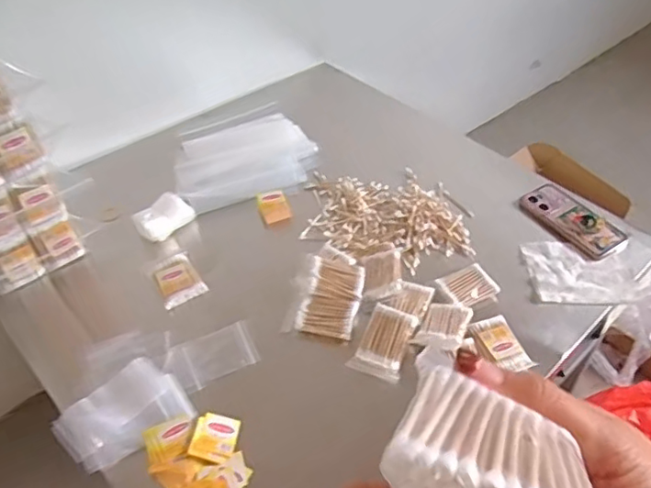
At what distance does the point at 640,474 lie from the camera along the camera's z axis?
0.19 metres

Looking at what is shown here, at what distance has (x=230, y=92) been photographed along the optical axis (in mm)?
1146

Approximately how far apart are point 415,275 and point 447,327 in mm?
120

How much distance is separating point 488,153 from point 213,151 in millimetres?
469

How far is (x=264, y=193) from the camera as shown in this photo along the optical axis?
897 mm

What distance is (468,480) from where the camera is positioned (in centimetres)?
12.9

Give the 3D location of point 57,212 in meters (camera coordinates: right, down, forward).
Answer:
(-0.352, -0.042, 0.786)

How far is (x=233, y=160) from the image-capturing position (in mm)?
951

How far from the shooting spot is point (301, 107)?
1.13m

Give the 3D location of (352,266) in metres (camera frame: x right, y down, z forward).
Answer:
(0.037, 0.031, 0.785)

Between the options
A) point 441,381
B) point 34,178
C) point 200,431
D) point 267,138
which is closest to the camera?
point 441,381

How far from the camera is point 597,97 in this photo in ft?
6.57

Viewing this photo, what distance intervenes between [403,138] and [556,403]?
0.92m

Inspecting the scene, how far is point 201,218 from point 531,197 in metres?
0.52

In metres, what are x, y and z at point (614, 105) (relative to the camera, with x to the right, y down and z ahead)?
(1.016, -0.486, 1.953)

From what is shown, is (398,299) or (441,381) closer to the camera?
(441,381)

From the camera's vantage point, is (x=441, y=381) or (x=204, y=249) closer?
(x=441, y=381)

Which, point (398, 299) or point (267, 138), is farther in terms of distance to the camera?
point (267, 138)

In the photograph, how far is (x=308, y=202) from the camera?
914 millimetres

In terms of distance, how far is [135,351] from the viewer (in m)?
0.72

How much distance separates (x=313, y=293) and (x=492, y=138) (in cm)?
122.2

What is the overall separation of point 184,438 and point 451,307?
13.80 inches

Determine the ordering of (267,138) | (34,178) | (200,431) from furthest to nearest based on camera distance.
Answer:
(267,138), (34,178), (200,431)
